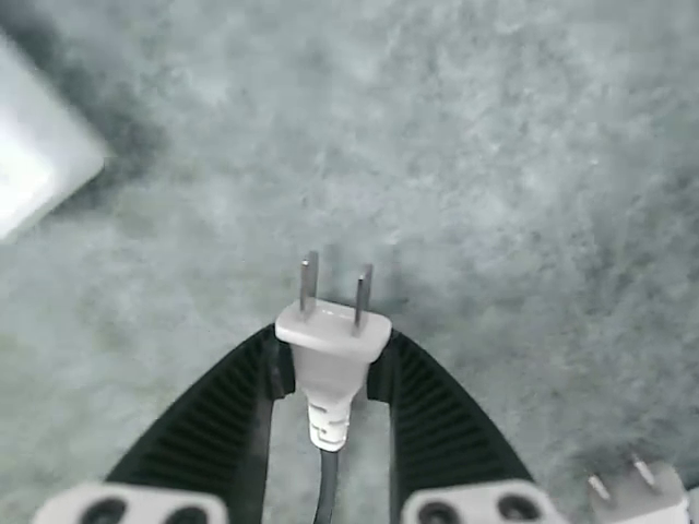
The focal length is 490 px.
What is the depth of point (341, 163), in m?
0.107
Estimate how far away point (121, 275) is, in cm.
12.3
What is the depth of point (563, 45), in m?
0.094
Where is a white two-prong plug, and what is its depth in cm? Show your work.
Location: (335, 338)
Opposite edges: (275, 327), (368, 366)
Apparent span = sqrt((368 - 275)**2 + (366 - 327)**2) = 101 px
Physical span ~ 2.3 cm
Distance from the camera = focal length * physical span / apparent span = 490 * 2.3 / 101 = 11.2 cm
